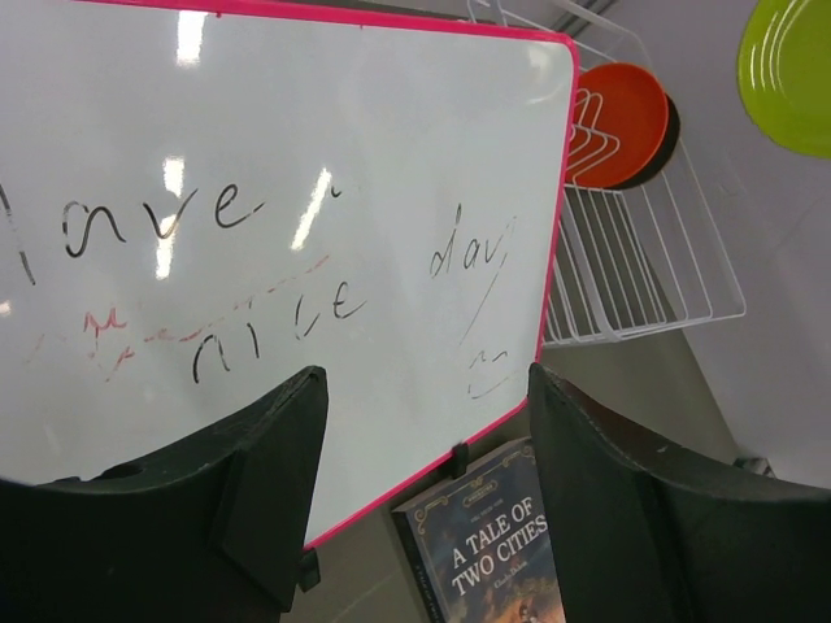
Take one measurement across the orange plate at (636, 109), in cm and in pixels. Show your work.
Actual size ~ 14.3 cm
Opposite edges: (621, 183), (624, 63)
Size in the image = sqrt((624 - 621)**2 + (183 - 63)**2) = 120 px
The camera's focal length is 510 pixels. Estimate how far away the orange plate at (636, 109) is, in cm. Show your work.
Depth = focal length * actual size / size in the image = 510 * 14.3 / 120 = 60.8 cm
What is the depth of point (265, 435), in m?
0.095
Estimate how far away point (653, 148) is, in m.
0.589
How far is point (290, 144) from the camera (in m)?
0.221
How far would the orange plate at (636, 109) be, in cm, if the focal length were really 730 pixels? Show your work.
Depth = focal length * actual size / size in the image = 730 * 14.3 / 120 = 87.0 cm
